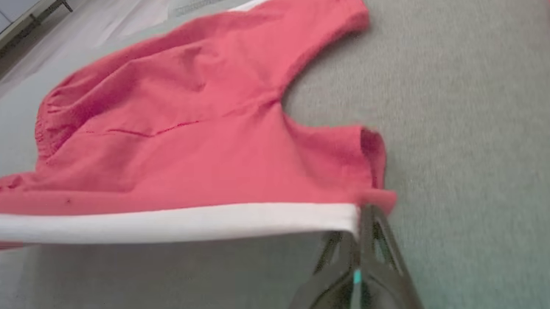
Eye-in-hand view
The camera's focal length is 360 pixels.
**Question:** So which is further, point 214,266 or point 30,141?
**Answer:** point 30,141

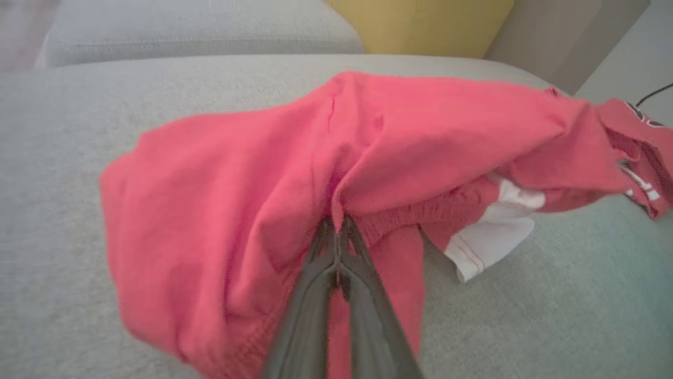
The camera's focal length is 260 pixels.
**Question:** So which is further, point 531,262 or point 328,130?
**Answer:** point 531,262

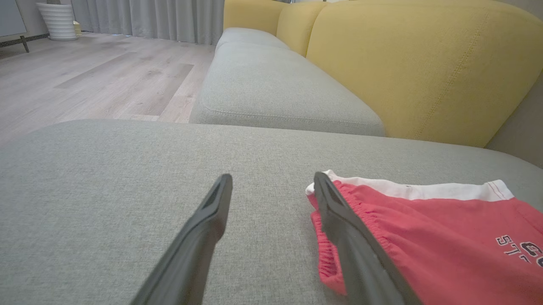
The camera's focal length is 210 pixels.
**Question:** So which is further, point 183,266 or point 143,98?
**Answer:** point 143,98

